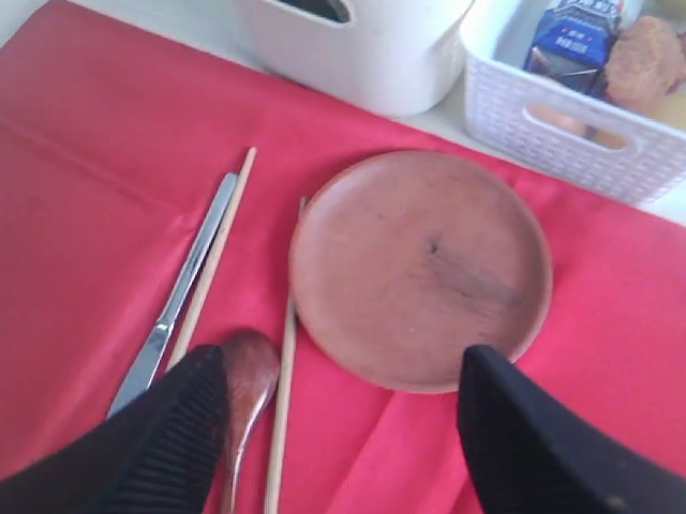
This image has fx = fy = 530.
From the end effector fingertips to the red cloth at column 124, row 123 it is 32 cm.
